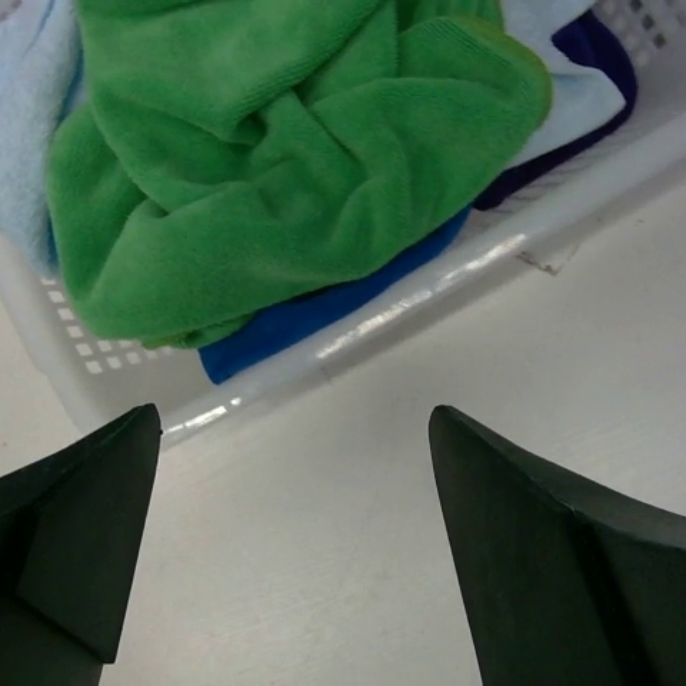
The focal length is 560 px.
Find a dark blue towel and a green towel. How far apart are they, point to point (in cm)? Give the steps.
Dark blue towel: pixel (316, 307), depth: about 22.8 cm
Green towel: pixel (287, 143), depth: about 21.2 cm
Gap in the image plane: about 6.2 cm
Depth gap = 22.8 - 21.2 = 1.6 cm
Straight-line distance = sqrt(gap in the image plane^2 + depth gap^2) = sqrt(6.2^2 + 1.6^2) = 6.4 cm
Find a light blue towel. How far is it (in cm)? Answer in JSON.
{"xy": [2, 100], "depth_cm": 22.9}
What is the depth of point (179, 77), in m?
0.204
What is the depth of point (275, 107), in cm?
20.9
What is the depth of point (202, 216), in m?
0.193
